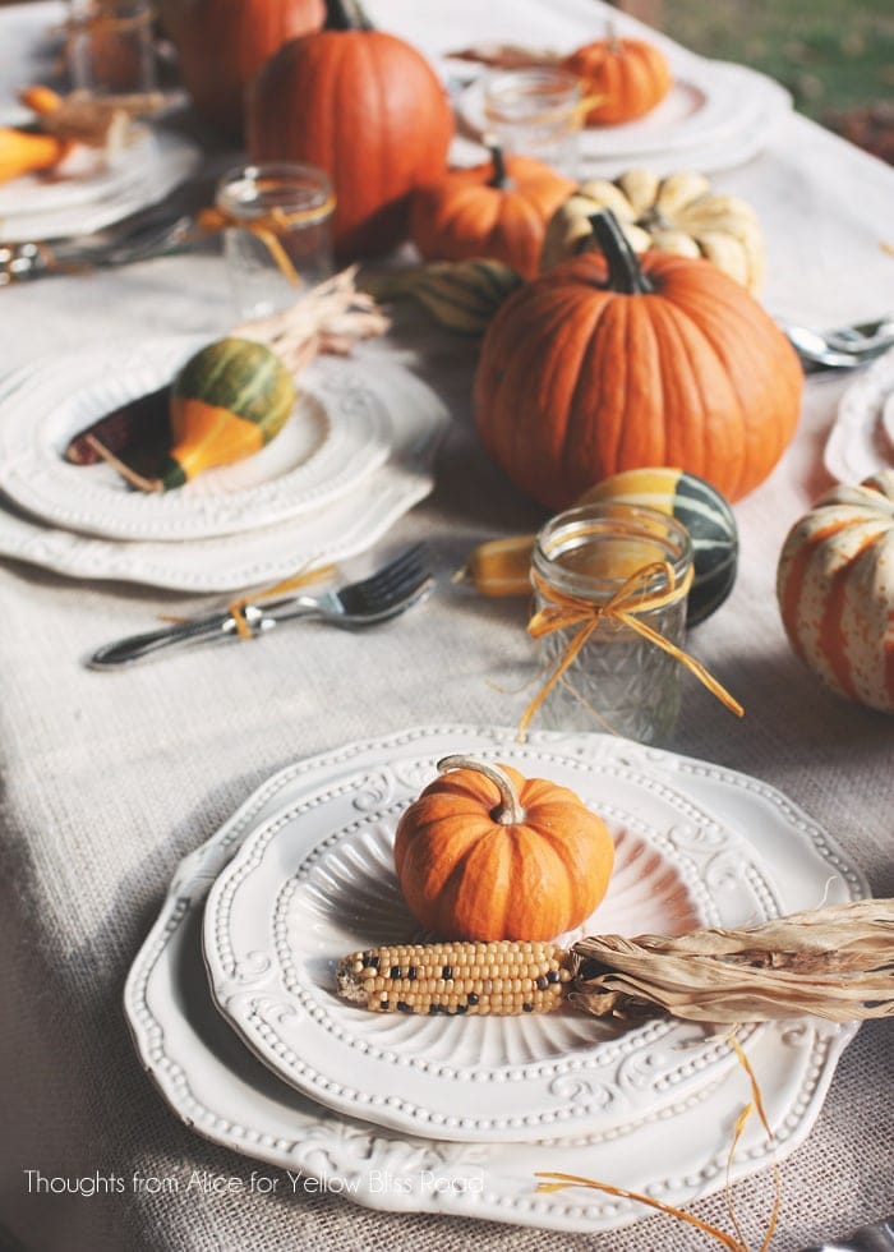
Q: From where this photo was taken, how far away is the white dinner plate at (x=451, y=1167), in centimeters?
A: about 76.5 cm
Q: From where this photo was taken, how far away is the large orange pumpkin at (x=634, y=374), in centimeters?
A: about 109.8 cm
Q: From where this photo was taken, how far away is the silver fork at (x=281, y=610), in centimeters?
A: about 107.0 cm
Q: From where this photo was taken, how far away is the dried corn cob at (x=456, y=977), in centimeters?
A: about 80.8 cm
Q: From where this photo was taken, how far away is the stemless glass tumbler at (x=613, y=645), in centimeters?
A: about 98.8 cm
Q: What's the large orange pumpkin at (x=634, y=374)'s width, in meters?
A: about 0.171 m
